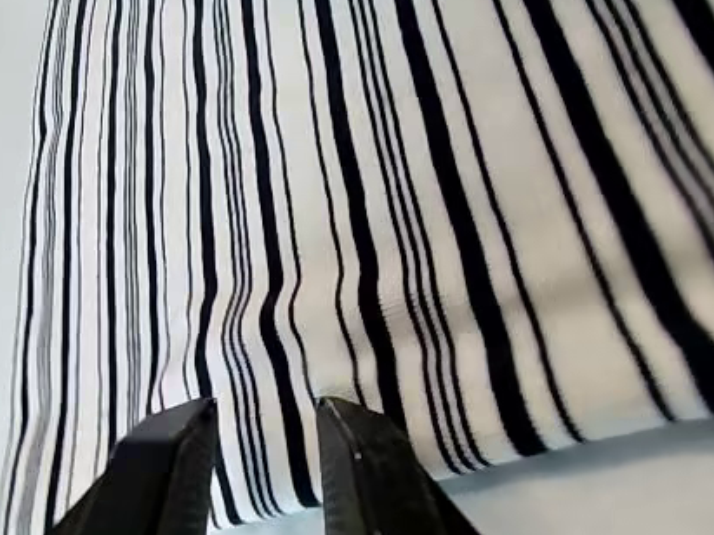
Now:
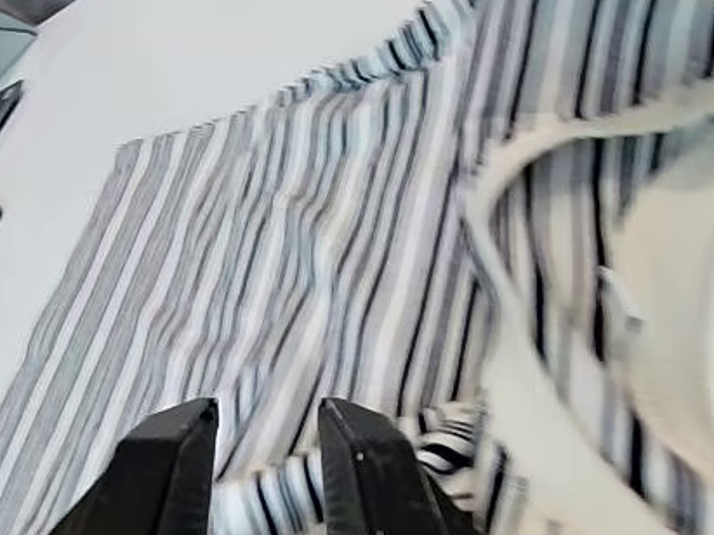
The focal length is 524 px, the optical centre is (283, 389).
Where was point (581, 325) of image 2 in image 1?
moved
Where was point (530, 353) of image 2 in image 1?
moved
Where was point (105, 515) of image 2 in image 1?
on the gripper
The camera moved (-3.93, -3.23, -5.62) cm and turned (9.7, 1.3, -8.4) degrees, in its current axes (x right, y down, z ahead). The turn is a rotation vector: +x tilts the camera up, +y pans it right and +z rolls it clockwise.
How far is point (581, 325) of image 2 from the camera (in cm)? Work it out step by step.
Same point in image 1: it moved, so can't triangulate
Depth by eye ~ 15.8 cm
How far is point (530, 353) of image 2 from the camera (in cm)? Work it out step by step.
Same point in image 1: it moved, so can't triangulate
Depth by eye ~ 15.6 cm
